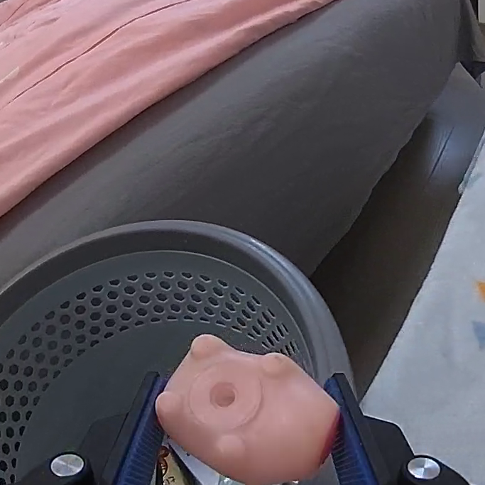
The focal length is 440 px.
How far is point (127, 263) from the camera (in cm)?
30.7
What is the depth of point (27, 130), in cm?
35.2
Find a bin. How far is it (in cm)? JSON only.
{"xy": [132, 297], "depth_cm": 32.8}
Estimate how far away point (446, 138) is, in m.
1.10
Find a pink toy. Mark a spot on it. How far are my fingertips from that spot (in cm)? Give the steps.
Where the fingertips would meet: pixel (249, 394), depth ≈ 12.9 cm
Pink toy: pixel (246, 421), depth ≈ 9.8 cm
Ahead = object depth - fingertip depth = 9.8 - 12.9 = -3.1 cm
Right of the fingertips ≈ -0.1 cm
Down from the fingertips ≈ -0.2 cm
Total distance = √(ahead² + right² + down²) = √((-3.1)² + (-0.1)² + (-0.2)²) = 3.1 cm
